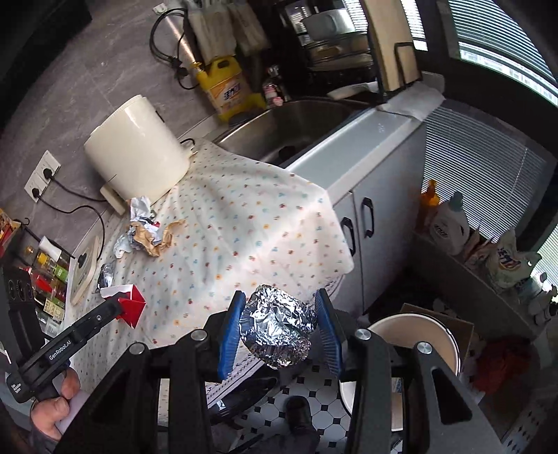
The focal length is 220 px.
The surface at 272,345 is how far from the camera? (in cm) 11 centimeters
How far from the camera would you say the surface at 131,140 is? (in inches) 14 inches
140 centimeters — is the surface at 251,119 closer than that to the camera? Yes
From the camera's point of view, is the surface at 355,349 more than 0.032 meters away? Yes
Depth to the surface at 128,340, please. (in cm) 26 centimeters
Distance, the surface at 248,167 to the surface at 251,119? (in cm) 31 centimeters
